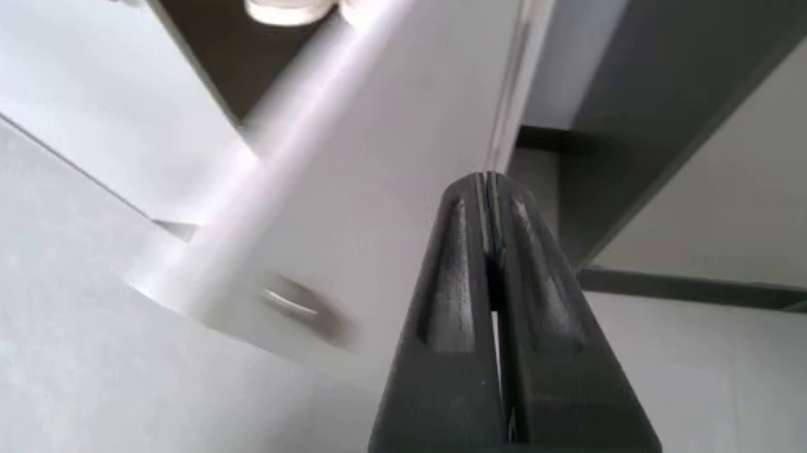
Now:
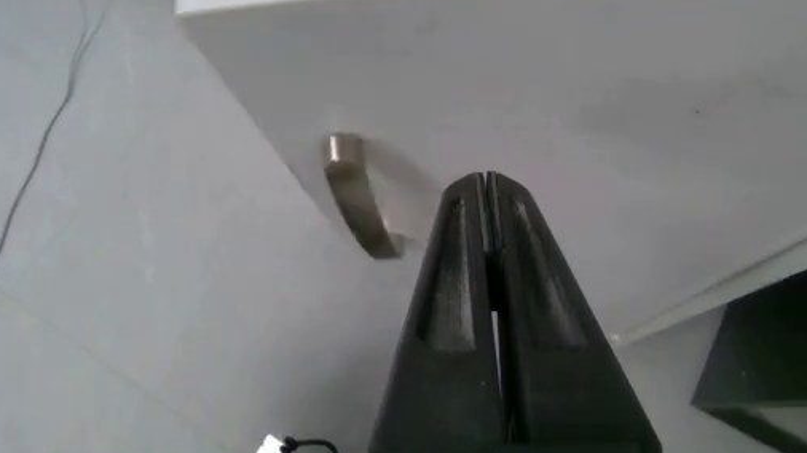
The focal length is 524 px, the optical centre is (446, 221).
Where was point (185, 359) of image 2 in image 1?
[76, 450]
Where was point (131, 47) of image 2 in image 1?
out of view
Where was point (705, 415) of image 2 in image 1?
hidden
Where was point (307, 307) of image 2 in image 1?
[185, 350]
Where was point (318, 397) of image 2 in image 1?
[226, 428]
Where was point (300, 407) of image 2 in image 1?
[212, 444]
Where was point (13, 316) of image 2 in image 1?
out of view
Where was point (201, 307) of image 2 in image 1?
[75, 393]
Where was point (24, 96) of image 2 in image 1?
out of view
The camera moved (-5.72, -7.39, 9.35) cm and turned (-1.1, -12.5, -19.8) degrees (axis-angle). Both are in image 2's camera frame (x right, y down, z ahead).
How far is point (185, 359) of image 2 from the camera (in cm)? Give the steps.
In image 1: (76, 450)
Lens distortion: small
Without the rotation = (76, 450) rotated by (1.1, 12.5, 19.8) degrees = (182, 308)
Disparity in y = 308 - 359 = -51 px
Pixels from centre = 308 - 221 = 87 px
Depth = (focal length × move down - pixels from centre × move ahead) / disparity = (524 × (-7.39) - 87 × 9.35) / (-51) = (-3872.36 - 813.45) / (-51) = -4685.81 / (-51) = 91.9 cm
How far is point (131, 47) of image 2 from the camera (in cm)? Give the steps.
In image 1: out of view, so can't triangulate
Estimated depth ≈ 113.5 cm
